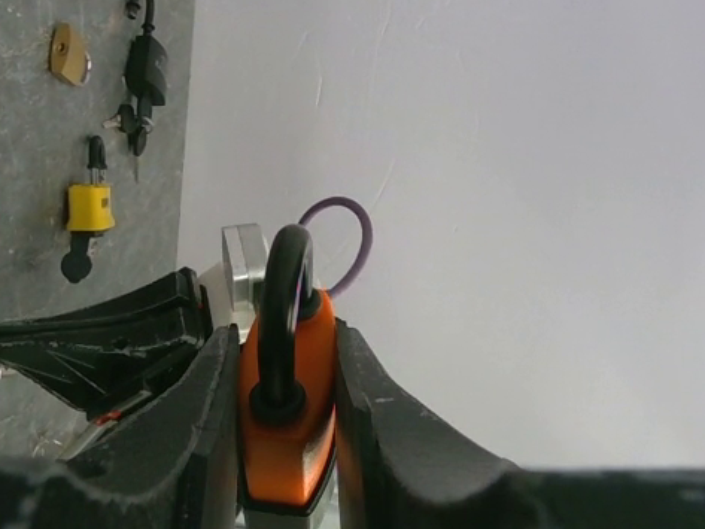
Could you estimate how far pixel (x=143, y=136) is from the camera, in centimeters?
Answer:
62.1
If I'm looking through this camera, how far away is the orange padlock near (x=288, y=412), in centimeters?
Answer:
12.6
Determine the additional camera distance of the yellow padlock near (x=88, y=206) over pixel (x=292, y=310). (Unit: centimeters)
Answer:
35.8
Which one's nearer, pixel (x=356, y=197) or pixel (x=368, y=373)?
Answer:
pixel (x=368, y=373)
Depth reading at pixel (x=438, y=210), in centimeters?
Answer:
88.2
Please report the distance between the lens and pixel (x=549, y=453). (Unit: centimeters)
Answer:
94.8
